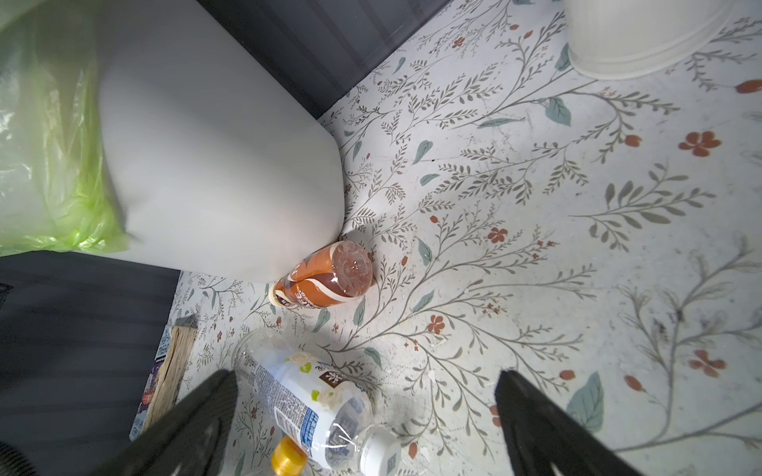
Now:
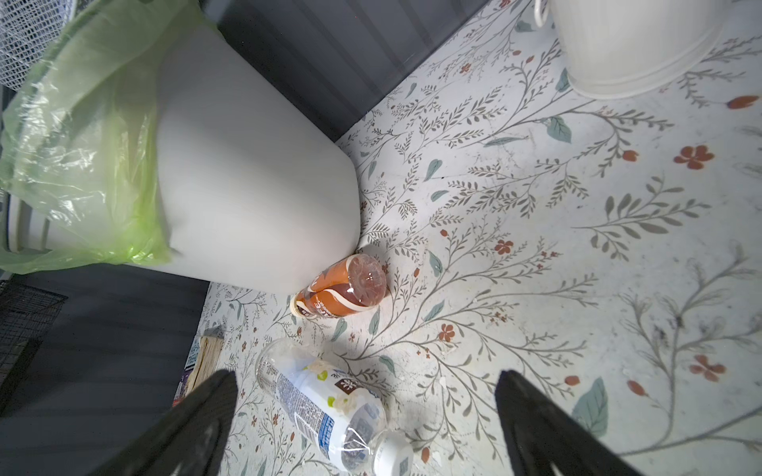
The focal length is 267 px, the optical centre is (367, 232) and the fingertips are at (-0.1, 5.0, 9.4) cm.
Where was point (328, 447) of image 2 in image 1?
[311, 443]
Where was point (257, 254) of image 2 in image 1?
[231, 241]
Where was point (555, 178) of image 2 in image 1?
[553, 163]
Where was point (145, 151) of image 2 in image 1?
[83, 116]
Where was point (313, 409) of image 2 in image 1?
[295, 404]
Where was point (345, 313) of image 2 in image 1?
[328, 303]
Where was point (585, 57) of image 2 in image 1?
[589, 31]
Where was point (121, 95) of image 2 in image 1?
[46, 43]
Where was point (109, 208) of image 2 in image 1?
[40, 186]
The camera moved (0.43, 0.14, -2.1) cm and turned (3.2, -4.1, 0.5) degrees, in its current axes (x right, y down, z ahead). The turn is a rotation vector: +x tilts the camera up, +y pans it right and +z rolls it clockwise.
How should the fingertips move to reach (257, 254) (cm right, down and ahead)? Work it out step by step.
Same point in image 1: (231, 241)
Lens distortion: small
Without the rotation = (231, 241) rotated by (-3.2, 4.1, -0.5) degrees = (254, 257)
Shift in x = 254 - 257 = -3 px, too small to triangulate
Estimated depth ≈ 30.7 cm
Right of the camera = (x - centre x) × depth / focal length = (257 - 367) × 30.7 / 267 = -12.6 cm
Down from the camera = (y - centre y) × depth / focal length = (254 - 232) × 30.7 / 267 = 2.5 cm
Offset = (right, down, depth) - fingertips = (-12.6, 2.5, 30.7) - (-0.1, 5.0, 9.4) = (-12.5, -2.5, 21.3) cm
Would the fingertips close on that exact spot? no
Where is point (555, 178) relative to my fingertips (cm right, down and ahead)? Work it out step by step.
Same point in image 1: (553, 163)
Lens distortion: small
Without the rotation = (553, 163) rotated by (-3.2, 4.1, -0.5) degrees = (580, 174)
Shift in x = 580 - 555 = 25 px
Pixels from centre = 580 - 367 = 213 px
Depth = (focal length × move right - pixels from centre × move ahead) / shift = (267 × 0.43 - 213 × (-2.1)) / 25 = (114.81 - (-447.3)) / 25 = 562.11 / 25 = 22.5 cm
Right of the camera ≈ 15.9 cm
Down from the camera ≈ -4.3 cm
Offset = (right, down, depth) - fingertips = (15.9, -4.3, 22.5) - (-0.1, 5.0, 9.4) = (16.0, -9.3, 13.1) cm
Would the fingertips close on that exact spot? no
